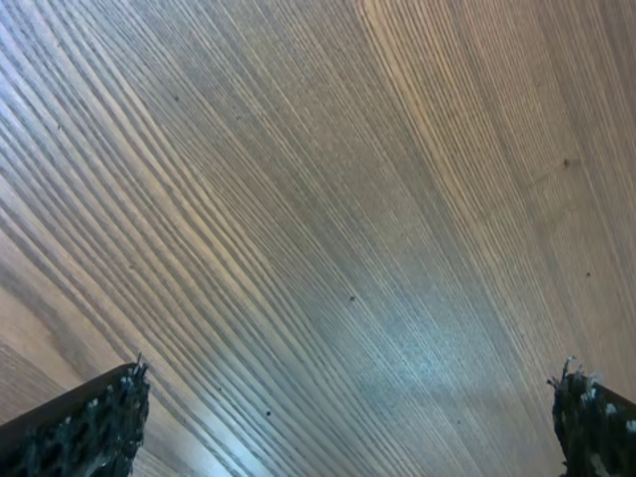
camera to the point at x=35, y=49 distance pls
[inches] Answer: 8.5in.
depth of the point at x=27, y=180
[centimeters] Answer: Close to 23.6cm.
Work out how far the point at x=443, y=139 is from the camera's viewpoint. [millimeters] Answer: The camera is 267mm from the point at x=443, y=139.
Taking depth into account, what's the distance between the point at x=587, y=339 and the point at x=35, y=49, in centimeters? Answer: Roughly 43.5cm in a straight line.
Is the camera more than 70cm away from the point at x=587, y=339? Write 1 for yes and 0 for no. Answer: 0
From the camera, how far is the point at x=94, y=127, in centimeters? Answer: Roughly 23.3cm from the viewpoint.
